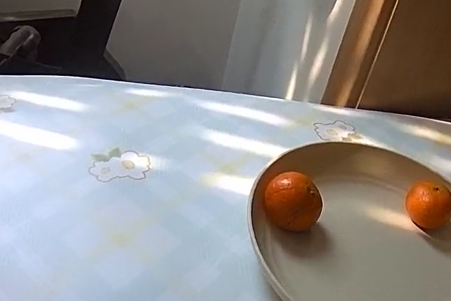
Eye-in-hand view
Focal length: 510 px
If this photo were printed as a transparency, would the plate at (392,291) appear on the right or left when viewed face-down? left
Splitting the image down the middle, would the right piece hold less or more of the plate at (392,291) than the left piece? more
